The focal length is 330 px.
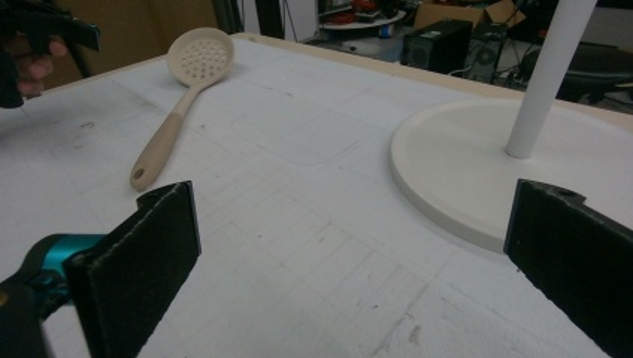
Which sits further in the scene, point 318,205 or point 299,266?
point 318,205

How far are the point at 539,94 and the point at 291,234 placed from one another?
199mm

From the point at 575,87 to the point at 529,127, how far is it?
884 mm

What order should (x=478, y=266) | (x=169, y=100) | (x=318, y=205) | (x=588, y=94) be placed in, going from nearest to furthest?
(x=478, y=266)
(x=318, y=205)
(x=169, y=100)
(x=588, y=94)

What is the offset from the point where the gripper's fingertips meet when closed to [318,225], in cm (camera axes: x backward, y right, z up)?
(-11.8, -0.6, -2.4)

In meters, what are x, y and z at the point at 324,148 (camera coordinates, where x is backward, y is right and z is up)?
(-0.311, 0.009, 0.030)

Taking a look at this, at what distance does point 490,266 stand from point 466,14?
87.41 inches

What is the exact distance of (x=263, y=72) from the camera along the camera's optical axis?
1.646 ft

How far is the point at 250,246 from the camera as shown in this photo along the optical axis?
22.1 cm

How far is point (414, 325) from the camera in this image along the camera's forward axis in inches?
6.56

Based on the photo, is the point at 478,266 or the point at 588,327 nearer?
the point at 588,327

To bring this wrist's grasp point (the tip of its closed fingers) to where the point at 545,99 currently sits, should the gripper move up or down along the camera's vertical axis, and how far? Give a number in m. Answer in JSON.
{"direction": "up", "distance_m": 0.065}

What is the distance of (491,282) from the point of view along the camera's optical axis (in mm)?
182

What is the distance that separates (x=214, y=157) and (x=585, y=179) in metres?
0.303

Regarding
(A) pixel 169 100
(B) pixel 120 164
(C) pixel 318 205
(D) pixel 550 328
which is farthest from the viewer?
(A) pixel 169 100

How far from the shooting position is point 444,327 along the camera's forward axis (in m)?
0.164

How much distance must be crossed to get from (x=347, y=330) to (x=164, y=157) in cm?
23.8

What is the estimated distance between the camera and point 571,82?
88.3 cm

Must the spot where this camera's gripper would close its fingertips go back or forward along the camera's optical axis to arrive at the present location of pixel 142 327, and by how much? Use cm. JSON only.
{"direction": "back", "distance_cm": 4.5}

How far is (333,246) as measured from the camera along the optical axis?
0.702ft

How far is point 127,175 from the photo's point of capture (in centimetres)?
30.6

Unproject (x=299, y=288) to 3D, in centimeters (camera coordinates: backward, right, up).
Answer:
(-19.1, -0.9, -6.4)

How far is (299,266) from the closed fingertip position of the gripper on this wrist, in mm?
104

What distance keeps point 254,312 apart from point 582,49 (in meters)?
1.198

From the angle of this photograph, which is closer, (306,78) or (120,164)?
(120,164)

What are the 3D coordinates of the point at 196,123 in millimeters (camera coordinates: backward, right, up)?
(-382, -140, 67)

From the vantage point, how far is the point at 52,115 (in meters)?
0.437
